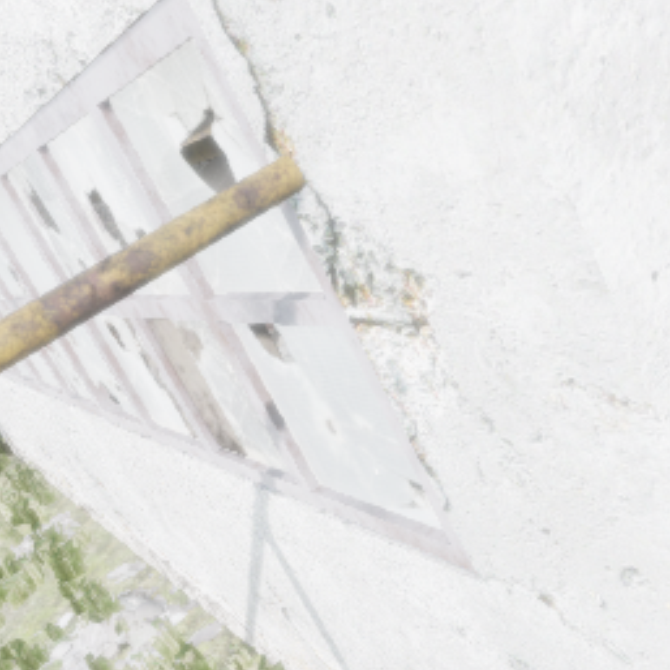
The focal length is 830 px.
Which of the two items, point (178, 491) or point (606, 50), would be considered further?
point (178, 491)

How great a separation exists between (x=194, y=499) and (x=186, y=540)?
1463 mm

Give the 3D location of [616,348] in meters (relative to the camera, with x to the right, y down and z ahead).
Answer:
(0.68, 0.03, 2.05)

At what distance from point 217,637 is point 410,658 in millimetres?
4713

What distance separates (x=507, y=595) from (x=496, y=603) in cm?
13

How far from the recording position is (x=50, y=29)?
3642 mm

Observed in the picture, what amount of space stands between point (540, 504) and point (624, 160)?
1.20 metres

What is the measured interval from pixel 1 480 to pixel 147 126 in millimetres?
8880

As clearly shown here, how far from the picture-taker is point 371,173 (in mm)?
2413

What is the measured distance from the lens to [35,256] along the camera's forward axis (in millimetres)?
18686

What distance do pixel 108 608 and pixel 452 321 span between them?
27.6ft

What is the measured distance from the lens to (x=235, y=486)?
17.9 ft

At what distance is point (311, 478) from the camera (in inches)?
176

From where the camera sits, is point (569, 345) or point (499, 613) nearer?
point (569, 345)

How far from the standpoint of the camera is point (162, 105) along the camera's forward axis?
61.2ft

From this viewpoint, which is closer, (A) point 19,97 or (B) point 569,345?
(B) point 569,345

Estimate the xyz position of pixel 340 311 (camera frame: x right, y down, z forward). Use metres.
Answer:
(0.01, -0.09, 3.11)

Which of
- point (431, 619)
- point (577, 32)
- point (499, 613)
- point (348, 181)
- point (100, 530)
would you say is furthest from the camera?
point (100, 530)

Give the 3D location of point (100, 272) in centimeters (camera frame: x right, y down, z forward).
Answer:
(-68, -18, 238)

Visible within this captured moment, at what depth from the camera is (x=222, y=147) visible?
4.65 metres

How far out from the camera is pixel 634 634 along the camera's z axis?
272cm

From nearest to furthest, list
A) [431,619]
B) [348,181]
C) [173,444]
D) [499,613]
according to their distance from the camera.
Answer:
[348,181]
[499,613]
[431,619]
[173,444]

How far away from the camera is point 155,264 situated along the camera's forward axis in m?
2.46
